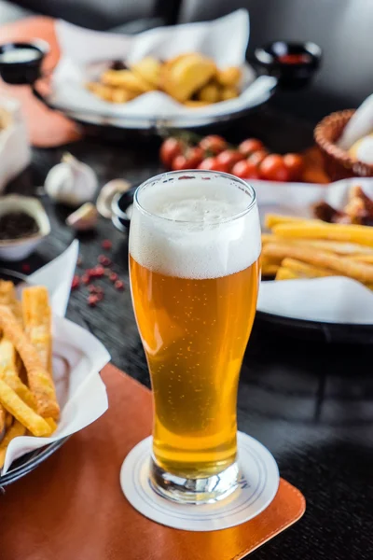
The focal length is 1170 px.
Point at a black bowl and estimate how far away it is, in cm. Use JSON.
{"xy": [289, 62], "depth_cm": 116.9}
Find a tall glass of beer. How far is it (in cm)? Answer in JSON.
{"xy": [194, 322], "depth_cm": 69.4}
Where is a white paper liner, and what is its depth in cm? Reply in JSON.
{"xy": [162, 47], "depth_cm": 133.2}
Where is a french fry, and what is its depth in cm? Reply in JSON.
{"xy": [38, 321], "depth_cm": 79.0}
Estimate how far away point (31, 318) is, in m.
0.792
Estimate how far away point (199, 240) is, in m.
0.682
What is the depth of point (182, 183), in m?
0.718
